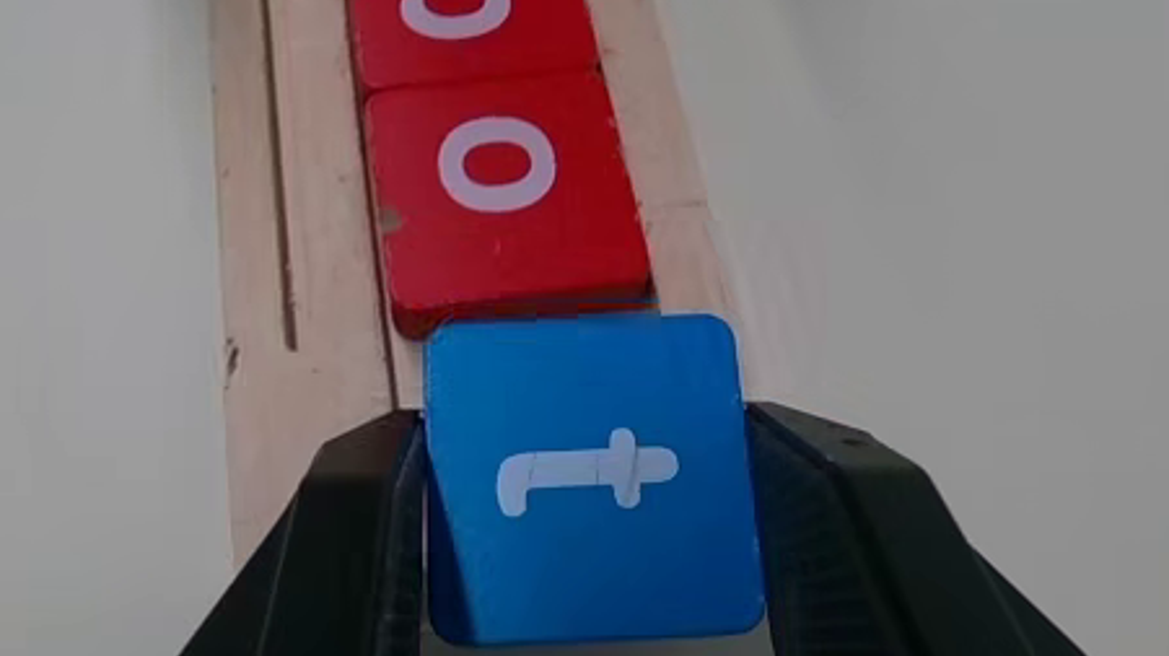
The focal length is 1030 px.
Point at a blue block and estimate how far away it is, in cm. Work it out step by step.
Location: (584, 436)
Opposite edges: (582, 319), (598, 638)
Apparent size = √((598 - 582)² + (638 - 319)²) = 319 px
Actual size ≈ 3.0 cm
Depth = focal length · actual size / apparent size = 1030 · 3.0 / 319 = 9.7 cm
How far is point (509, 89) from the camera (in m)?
0.14
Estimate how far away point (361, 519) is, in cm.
7.6
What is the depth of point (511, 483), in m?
0.10
